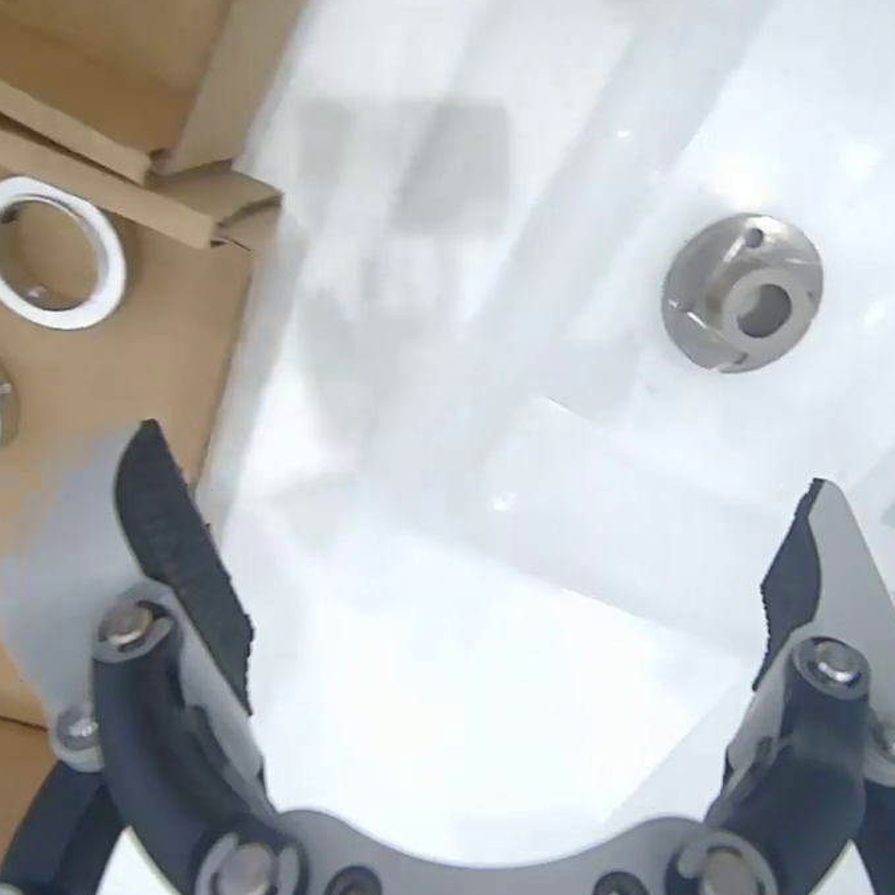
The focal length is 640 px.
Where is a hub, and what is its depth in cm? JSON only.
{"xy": [742, 287], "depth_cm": 20.6}
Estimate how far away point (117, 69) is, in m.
0.190
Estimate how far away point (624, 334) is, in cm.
23.8
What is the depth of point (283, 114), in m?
0.198
